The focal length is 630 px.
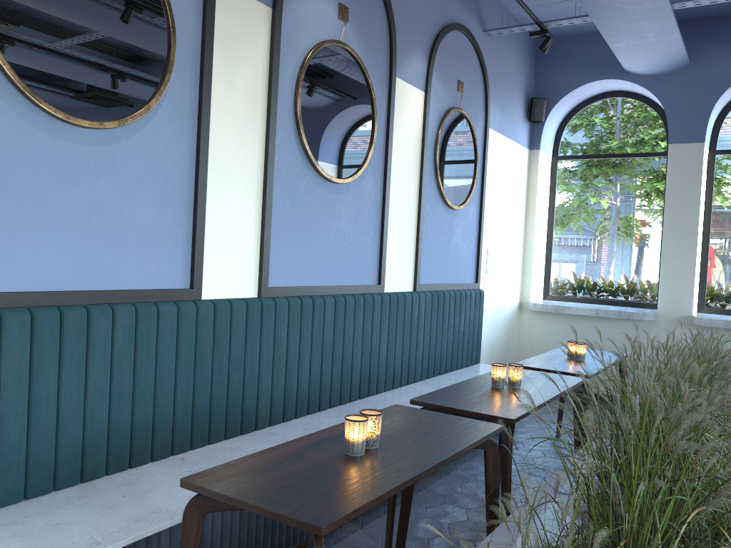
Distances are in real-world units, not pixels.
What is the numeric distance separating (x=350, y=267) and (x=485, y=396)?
1409mm

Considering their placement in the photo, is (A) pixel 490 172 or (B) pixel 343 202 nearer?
(B) pixel 343 202

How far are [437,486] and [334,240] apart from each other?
166cm

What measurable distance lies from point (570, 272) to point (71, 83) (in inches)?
238

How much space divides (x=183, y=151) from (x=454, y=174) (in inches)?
116

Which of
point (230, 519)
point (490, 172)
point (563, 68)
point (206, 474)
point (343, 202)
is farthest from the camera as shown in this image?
point (563, 68)

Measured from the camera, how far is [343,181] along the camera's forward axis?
3.95 metres

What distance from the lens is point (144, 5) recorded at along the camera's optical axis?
2.66 m

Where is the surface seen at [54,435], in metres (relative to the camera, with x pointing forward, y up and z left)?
(2.37, -0.60, 1.16)

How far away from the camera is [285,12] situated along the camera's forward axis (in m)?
3.43

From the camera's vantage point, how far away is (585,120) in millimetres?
7215

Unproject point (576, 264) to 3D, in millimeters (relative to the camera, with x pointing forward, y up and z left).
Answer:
(7263, 111, -2420)

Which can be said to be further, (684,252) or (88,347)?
(684,252)

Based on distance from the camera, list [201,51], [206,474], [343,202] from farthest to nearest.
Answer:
[343,202] > [201,51] > [206,474]

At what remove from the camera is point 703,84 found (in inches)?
242

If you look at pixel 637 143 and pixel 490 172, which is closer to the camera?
pixel 490 172

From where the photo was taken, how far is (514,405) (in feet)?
9.53

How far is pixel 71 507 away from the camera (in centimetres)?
226

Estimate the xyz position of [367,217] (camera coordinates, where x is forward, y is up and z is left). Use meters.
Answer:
(4.27, 0.38, -0.01)

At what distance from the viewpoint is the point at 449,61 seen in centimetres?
518

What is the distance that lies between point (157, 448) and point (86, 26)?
1764 mm

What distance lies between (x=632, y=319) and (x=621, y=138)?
2.12 metres

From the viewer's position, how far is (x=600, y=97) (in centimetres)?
711
